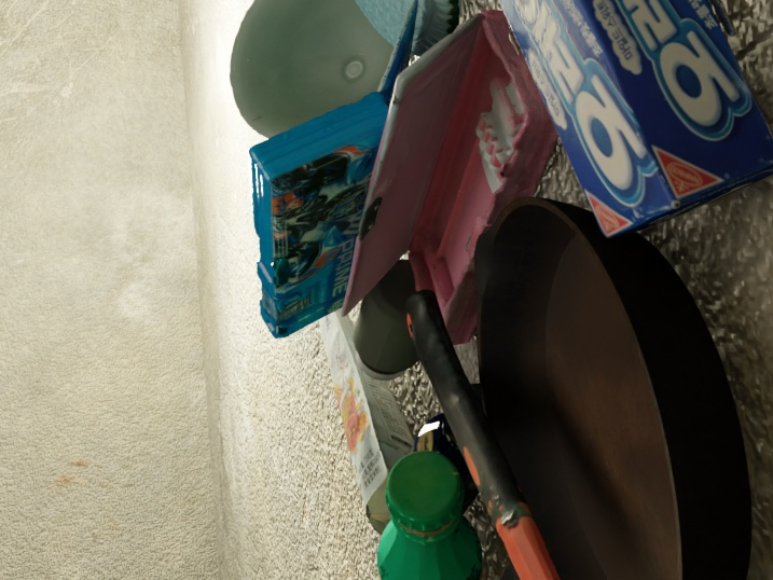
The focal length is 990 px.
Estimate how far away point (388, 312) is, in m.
0.736
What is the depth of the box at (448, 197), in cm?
61.9
